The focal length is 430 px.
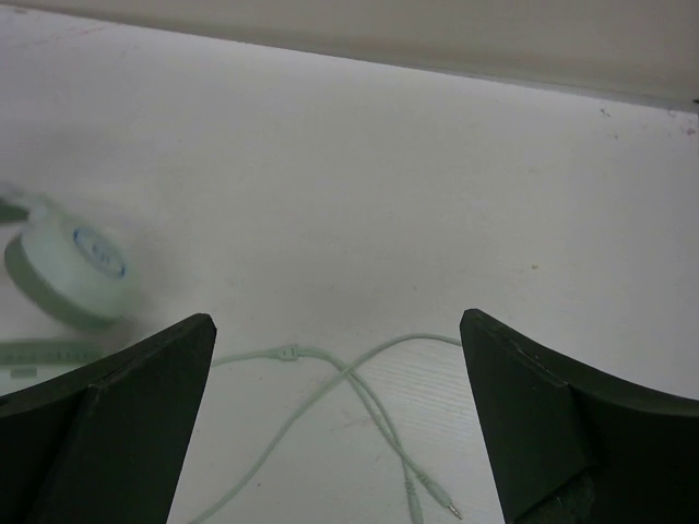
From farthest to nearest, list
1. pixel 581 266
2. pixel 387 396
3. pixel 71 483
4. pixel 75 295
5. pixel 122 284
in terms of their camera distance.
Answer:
pixel 581 266
pixel 387 396
pixel 122 284
pixel 75 295
pixel 71 483

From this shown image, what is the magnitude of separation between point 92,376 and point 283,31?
66.1 cm

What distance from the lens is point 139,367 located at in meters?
0.10

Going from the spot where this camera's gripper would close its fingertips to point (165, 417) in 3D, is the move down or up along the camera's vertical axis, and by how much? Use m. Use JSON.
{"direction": "down", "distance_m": 0.020}

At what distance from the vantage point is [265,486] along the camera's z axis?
37.8cm

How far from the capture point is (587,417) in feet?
0.23

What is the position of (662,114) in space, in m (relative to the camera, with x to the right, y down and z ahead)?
(0.392, -0.191, 0.538)

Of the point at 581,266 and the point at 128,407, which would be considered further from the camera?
the point at 581,266

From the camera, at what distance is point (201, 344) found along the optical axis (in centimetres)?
13.8

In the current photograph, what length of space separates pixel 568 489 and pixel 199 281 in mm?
448

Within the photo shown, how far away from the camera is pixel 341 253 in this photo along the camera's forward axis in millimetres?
476

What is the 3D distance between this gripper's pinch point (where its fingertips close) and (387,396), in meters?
0.28

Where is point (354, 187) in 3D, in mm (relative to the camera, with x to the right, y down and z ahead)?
(3, -93, 516)

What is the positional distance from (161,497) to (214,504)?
0.31 meters

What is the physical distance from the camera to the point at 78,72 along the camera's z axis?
642 mm

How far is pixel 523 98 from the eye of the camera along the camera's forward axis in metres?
0.56

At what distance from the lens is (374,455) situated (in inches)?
15.08

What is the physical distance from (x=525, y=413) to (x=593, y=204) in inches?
18.37

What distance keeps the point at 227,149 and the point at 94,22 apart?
0.38 meters

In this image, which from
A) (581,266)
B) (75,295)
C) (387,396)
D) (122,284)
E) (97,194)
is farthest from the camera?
(97,194)

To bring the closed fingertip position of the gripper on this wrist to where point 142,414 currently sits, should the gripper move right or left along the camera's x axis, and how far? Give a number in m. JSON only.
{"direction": "left", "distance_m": 0.043}

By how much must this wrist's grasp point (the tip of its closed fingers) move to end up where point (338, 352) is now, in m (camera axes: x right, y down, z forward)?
(-0.008, 0.067, 0.278)

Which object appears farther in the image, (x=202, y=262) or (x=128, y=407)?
(x=202, y=262)

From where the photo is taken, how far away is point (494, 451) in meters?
0.12

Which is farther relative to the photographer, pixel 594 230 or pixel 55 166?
pixel 55 166

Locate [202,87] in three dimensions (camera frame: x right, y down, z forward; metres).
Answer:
(-0.212, -0.252, 0.610)

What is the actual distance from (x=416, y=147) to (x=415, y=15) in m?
0.18
